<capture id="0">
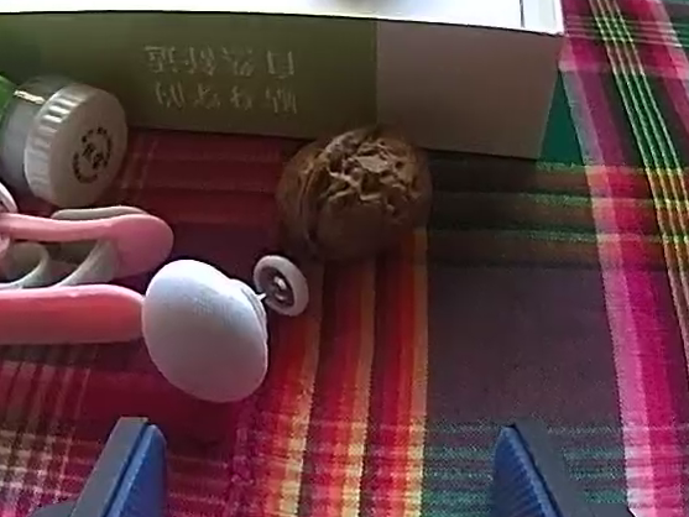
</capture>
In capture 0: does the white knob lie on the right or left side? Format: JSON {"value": "left"}
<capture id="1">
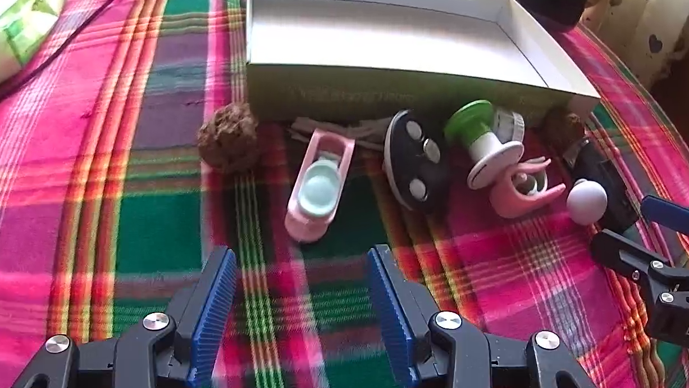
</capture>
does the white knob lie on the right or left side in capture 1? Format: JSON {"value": "right"}
